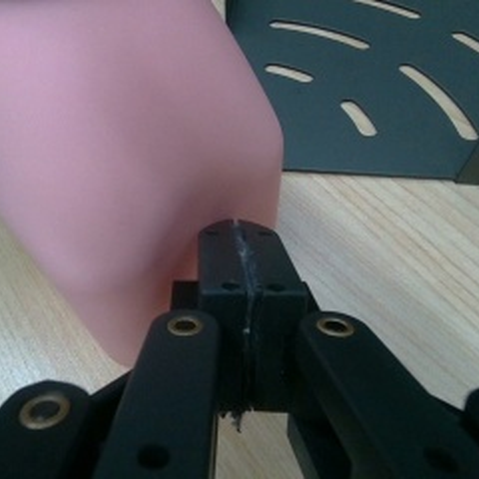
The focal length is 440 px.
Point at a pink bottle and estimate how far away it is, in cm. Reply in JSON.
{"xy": [108, 150], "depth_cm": 8.7}
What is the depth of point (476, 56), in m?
0.212
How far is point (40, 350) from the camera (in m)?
0.149
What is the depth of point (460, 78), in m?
0.204
